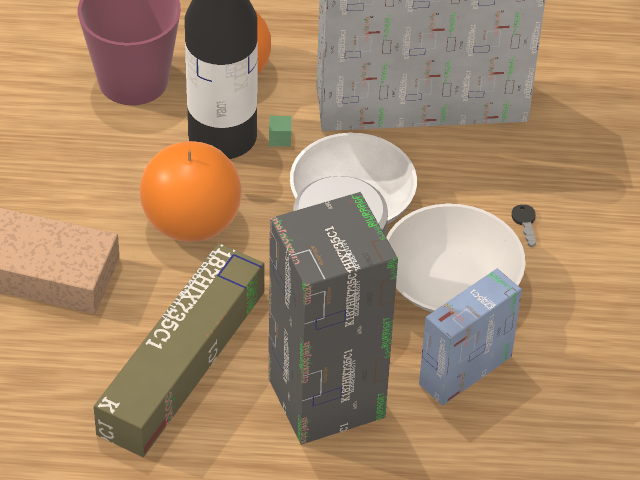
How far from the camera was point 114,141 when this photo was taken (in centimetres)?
187.9

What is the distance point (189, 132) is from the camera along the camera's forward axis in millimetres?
1871

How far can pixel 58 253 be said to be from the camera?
1.753 meters

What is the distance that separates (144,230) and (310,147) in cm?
15.8

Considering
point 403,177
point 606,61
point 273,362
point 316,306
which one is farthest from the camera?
point 606,61

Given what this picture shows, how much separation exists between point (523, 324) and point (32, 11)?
0.557 metres

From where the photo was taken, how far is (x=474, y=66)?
1.846 metres

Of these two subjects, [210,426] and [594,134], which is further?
[594,134]

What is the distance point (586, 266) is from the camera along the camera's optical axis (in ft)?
5.904

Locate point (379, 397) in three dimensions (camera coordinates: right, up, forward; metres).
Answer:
(0.046, -0.121, 1.669)

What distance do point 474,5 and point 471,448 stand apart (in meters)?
0.373

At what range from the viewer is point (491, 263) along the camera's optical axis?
70.45 inches

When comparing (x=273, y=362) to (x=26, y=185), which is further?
(x=26, y=185)

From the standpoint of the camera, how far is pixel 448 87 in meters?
1.863

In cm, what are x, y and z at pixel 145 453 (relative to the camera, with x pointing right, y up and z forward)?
(-13.4, -16.4, 166.4)

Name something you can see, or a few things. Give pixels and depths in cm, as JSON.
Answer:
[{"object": "key", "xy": [526, 221], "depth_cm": 182.5}, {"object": "block", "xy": [280, 131], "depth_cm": 186.5}]

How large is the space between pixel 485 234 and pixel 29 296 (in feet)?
1.241

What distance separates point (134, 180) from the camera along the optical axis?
1.850 m
